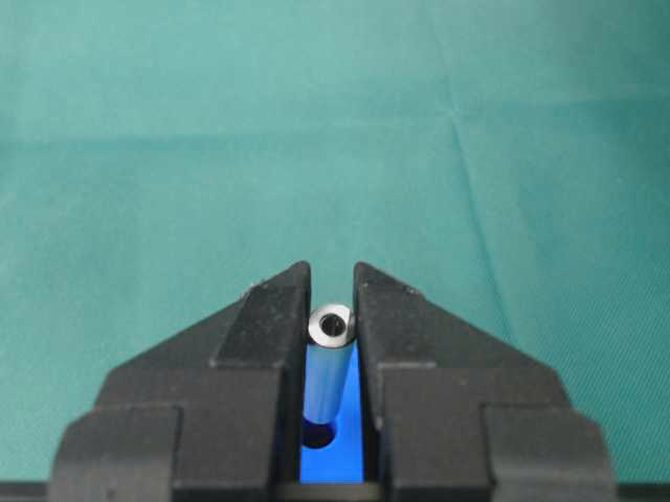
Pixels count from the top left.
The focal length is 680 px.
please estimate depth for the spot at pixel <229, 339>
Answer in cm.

The depth is 10.5 cm.

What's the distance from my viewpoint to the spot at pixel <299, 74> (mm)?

That's 346 mm.

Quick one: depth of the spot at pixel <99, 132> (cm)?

Its depth is about 32.3 cm.

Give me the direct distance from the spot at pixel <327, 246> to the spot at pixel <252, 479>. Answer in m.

Somewhere around 0.216 m.

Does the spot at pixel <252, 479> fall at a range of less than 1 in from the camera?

nope

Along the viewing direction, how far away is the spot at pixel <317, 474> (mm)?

That's 199 mm.

